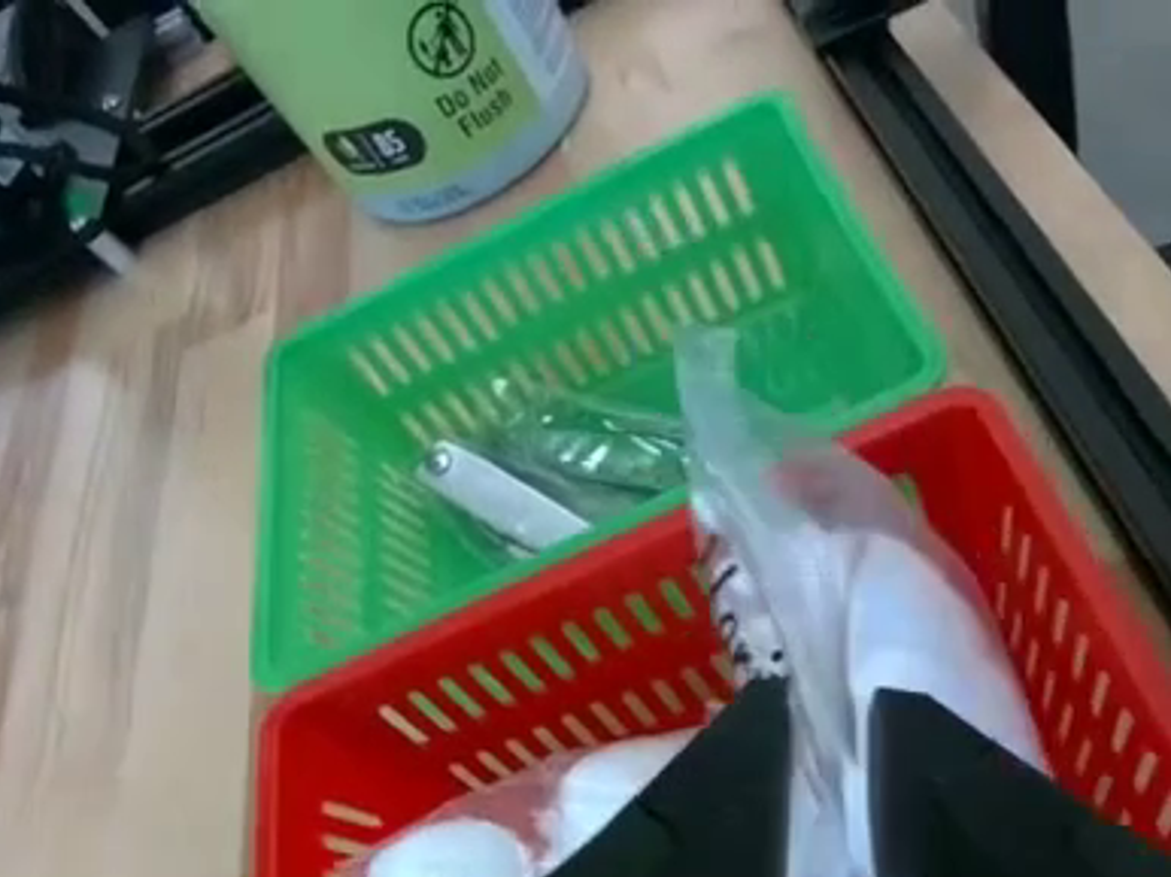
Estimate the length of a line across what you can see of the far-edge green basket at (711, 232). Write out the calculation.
True size ≈ 15.0 cm
Edge pixels: (262, 513), (867, 232)
Size in pixels = sqrt((867 - 262)^2 + (513 - 232)^2) = 667 px
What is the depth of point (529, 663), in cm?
19.6
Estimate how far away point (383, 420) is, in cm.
27.6
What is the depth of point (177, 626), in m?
0.30
